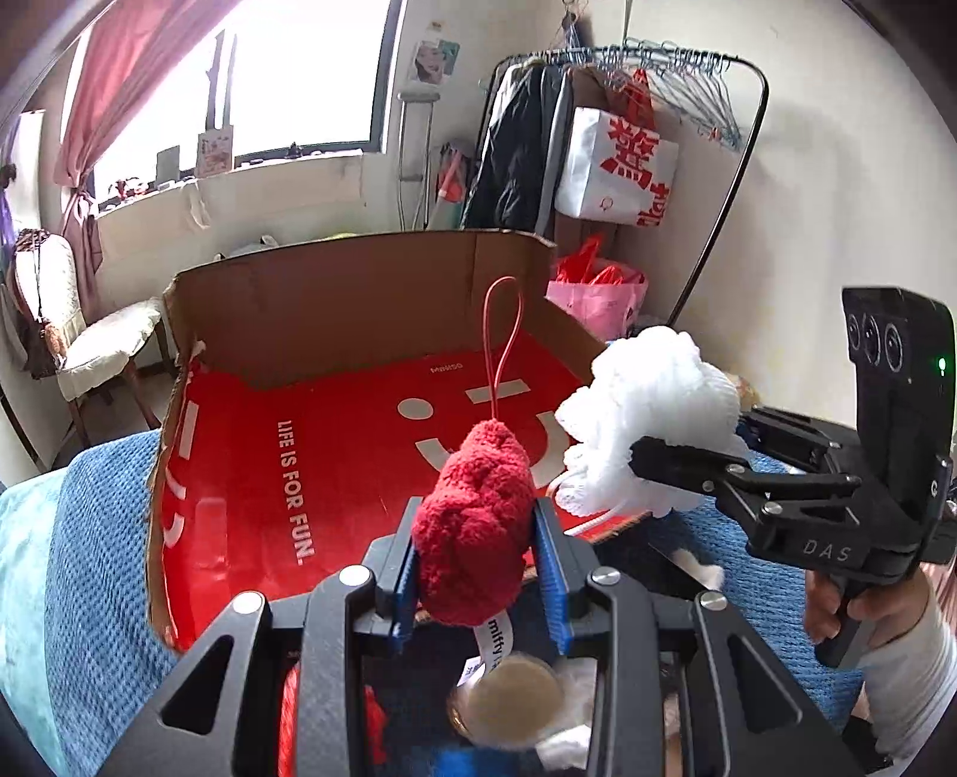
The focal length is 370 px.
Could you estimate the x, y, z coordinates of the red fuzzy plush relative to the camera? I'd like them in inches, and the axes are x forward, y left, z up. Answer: (3.6, 0.1, -1.1)
